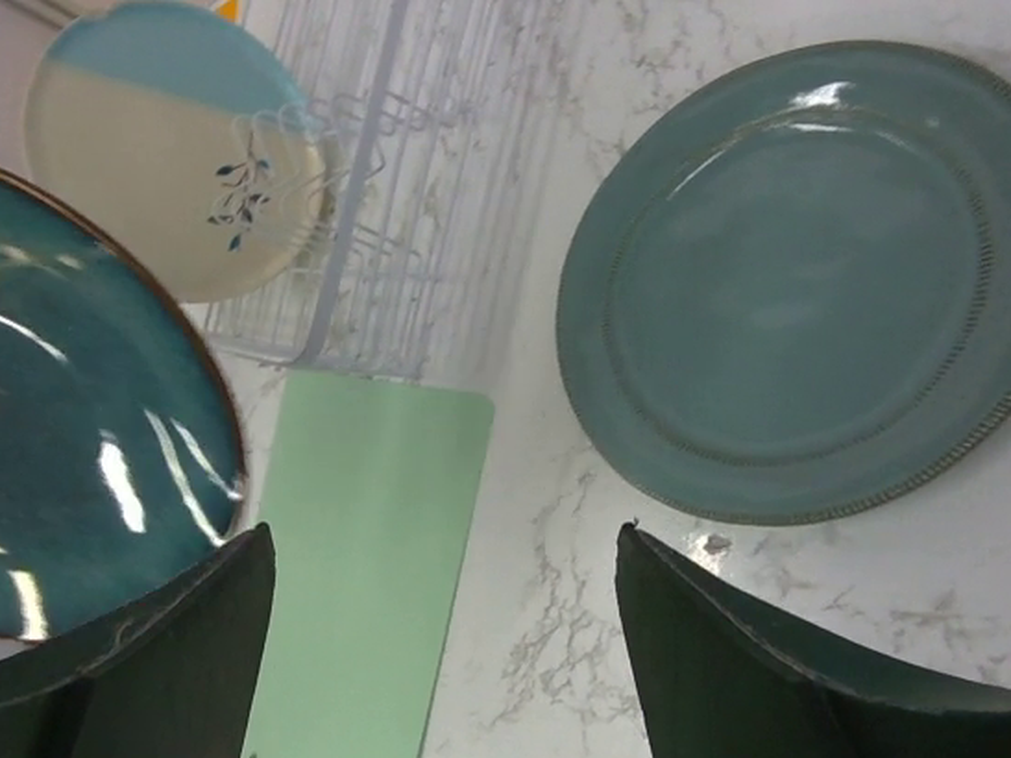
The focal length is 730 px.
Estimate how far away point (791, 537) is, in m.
0.323
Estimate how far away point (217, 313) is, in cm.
67.4
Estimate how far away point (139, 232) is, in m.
0.514
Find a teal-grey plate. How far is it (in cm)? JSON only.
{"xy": [803, 294], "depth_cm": 33.4}
